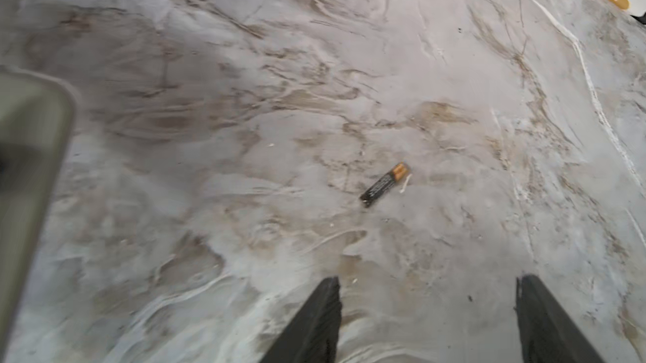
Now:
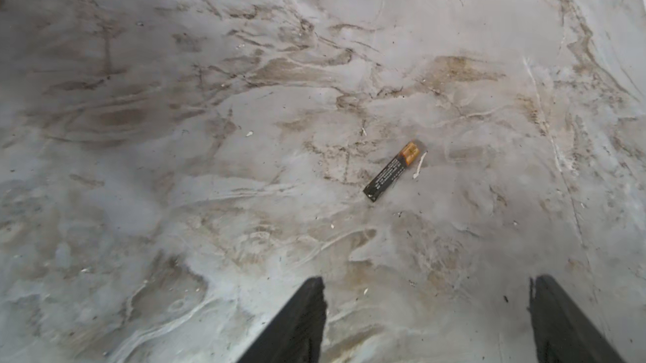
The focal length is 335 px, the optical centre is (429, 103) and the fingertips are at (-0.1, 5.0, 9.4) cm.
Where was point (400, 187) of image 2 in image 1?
[389, 199]
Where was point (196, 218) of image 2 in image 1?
[220, 208]
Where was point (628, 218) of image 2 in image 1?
[572, 242]
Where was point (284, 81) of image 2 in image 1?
[302, 107]
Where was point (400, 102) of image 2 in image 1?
[393, 133]
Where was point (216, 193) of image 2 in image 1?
[239, 188]
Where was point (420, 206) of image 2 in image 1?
[404, 216]
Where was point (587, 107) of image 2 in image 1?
[541, 151]
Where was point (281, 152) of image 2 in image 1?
[295, 161]
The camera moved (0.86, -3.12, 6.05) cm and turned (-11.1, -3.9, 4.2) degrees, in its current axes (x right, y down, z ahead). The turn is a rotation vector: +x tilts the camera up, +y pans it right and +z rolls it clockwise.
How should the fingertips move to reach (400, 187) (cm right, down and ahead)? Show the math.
In image 1: (389, 199)
Lens distortion: small
With the camera's turn undone = (389, 199) rotated by (11.1, 3.9, -4.2) degrees = (418, 133)
Disparity in y = 133 - 187 = -54 px
Pixels from centre = 133 - 103 = 30 px
Depth = (focal length * move down - pixels from centre * move ahead) / disparity = (335 * (-3.12) - 30 * 6.05) / (-54) = (-1045.2 - 181.5) / (-54) = -1226.7 / (-54) = 22.7 cm
Right of the camera: about -2.0 cm
Down from the camera: about 5.4 cm
Offset = (right, down, depth) - fingertips = (-2.0, 5.4, 22.7) - (-0.1, 5.0, 9.4) = (-1.9, 0.4, 13.3) cm
If I closed now, would that point be between the fingertips? no
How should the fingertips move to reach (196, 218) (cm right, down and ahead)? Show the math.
In image 1: (220, 208)
Lens distortion: small
With the camera's turn undone = (220, 208) rotated by (11.1, 3.9, -4.2) degrees = (264, 150)
Disparity in x = 264 - 196 = 68 px
Pixels from centre = 264 - 429 = -165 px
Depth = (focal length * move right - pixels from centre * move ahead) / disparity = (335 * 0.86 - (-165) * 6.05) / 68 = (288.1 - (-998.25)) / 68 = 1286.35 / 68 = 18.9 cm
Right of the camera: about -13.2 cm
Down from the camera: about 6.1 cm
Offset = (right, down, depth) - fingertips = (-13.2, 6.1, 18.9) - (-0.1, 5.0, 9.4) = (-13.1, 1.1, 9.5) cm
If I closed now, would that point be between the fingertips? no
